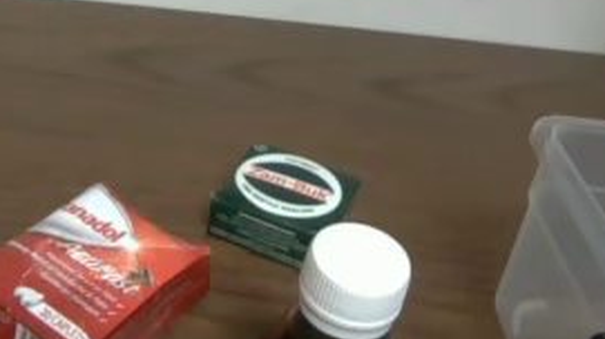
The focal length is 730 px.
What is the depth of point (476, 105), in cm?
54.0
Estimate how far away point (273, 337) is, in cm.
23.3
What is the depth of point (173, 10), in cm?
62.1
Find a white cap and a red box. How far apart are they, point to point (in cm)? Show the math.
White cap: at (356, 279), depth ≈ 20.1 cm
Red box: at (81, 291), depth ≈ 28.5 cm
Offset across the image ≈ 9.4 cm
Depth offset = 28.5 - 20.1 = 8.4 cm
Total distance = √(offset across the image² + depth offset²) = √(9.4² + 8.4²) = 12.6 cm
